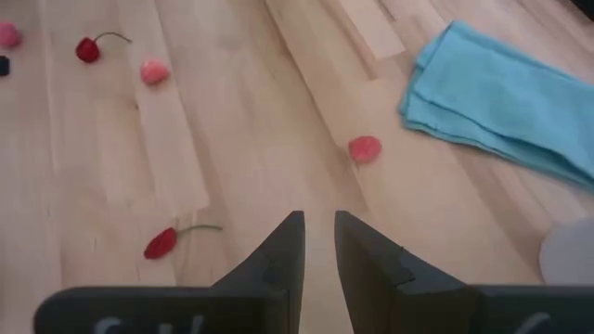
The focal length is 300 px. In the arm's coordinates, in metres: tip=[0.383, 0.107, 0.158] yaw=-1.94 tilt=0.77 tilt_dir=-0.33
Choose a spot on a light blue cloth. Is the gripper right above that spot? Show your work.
Light blue cloth: at (492, 101)
Going straight down, the gripper lands at: (314, 266)
Offset right in the picture ≈ 0.198 m
Offset up in the picture ≈ 0.170 m
Picture right, in the arm's axes = (cos(yaw), sin(yaw)) = (cos(-1.94), sin(-1.94)) = (-0.361, -0.933)
Picture up, in the arm's axes = (-sin(yaw), cos(yaw)) = (0.933, -0.361)
Move = offset right × picture right + offset up × picture up = 0.198 × (-0.361, -0.933) + 0.170 × (0.933, -0.361) = (0.087, -0.246) m
Goal = tip + move = (0.383, 0.107) + (0.087, -0.246) = (0.470, -0.139) m
Length of the move = √(0.087² + (-0.246)²) = 0.261 m
Lined up (within 0.02 m)? 0.261 ≥ 0.02, so no
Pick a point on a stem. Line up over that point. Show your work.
Stem: at (109, 32)
Going straight down, the gripper lands at: (314, 266)
Offset right in the picture ≈ -0.248 m
Offset up in the picture ≈ 0.277 m
Picture right, in the arm's axes = (cos(yaw), sin(yaw)) = (cos(-1.94), sin(-1.94)) = (-0.361, -0.933)
Picture up, in the arm's axes = (-sin(yaw), cos(yaw)) = (0.933, -0.361)
Move = offset right × picture right + offset up × picture up = -0.248 × (-0.361, -0.933) + 0.277 × (0.933, -0.361) = (0.348, 0.131) m
Goal = tip + move = (0.383, 0.107) + (0.348, 0.131) = (0.731, 0.238) m
Length of the move = √(0.348² + 0.131²) = 0.372 m
Already lined up (within 0.02 m)? 0.372 ≥ 0.02, so no
